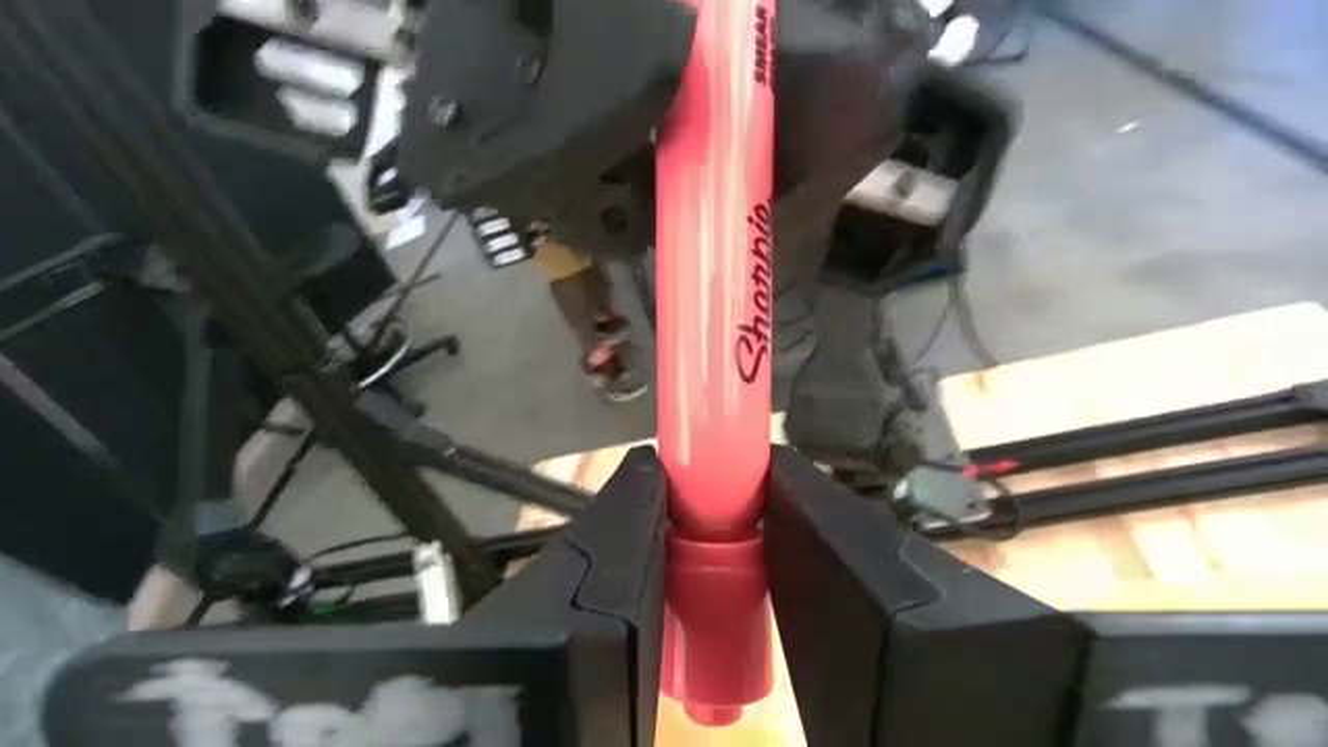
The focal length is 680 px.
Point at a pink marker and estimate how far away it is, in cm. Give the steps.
Position in the image: (716, 131)
Edges: (659, 362), (771, 363)
Size in pixels = √((771 - 659)² + (363 - 362)²) = 112 px
Physical size ≈ 1.6 cm
Distance from the camera = focal length · physical size / size in pixels = 680 · 1.6 / 112 = 9.7 cm
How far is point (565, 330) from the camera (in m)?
2.645
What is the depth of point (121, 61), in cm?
37.2
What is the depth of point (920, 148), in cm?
18.3
